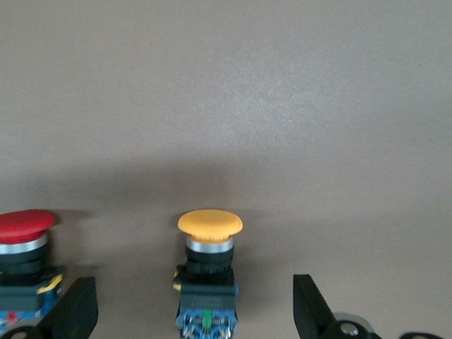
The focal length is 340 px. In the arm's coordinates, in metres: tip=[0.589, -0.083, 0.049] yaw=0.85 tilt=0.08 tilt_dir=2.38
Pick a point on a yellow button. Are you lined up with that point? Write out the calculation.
Yellow button: pixel (208, 225)
Where the gripper would land: (198, 257)
Gap right in the image ≈ 0.007 m
Gap up in the image ≈ 0.019 m
Image right, in the arm's axes = (cos(yaw), sin(yaw)) = (cos(0.85), sin(0.85)) = (0.660, 0.751)
Image up, in the arm's axes = (-sin(yaw), cos(yaw)) = (-0.751, 0.660)
Move = gap right * image right + gap up * image up = 0.007 * (0.660, 0.751) + 0.019 * (-0.751, 0.660) = (-0.010, 0.018) m
New position = tip + move = (0.589, -0.083) + (-0.010, 0.018) = (0.579, -0.065) m
Length of the move = sqrt((-0.010)^2 + 0.018^2) = 0.021 m
Lined up (within 0.02 m)? 0.021 >= 0.02, so no
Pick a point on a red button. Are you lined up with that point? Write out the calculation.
Red button: pixel (17, 227)
Where the gripper would land: (198, 257)
Gap right in the image ≈ -0.106 m
Gap up in the image ≈ 0.020 m
Image right, in the arm's axes = (cos(yaw), sin(yaw)) = (cos(0.85), sin(0.85)) = (0.660, 0.751)
Image up, in the arm's axes = (-sin(yaw), cos(yaw)) = (-0.751, 0.660)
Move = gap right * image right + gap up * image up = -0.106 * (0.660, 0.751) + 0.020 * (-0.751, 0.660) = (-0.085, -0.066) m
New position = tip + move = (0.589, -0.083) + (-0.085, -0.066) = (0.504, -0.149) m
Length of the move = sqrt((-0.085)^2 + (-0.066)^2) = 0.108 m
Lined up (within 0.02 m)? 0.108 >= 0.02, so no
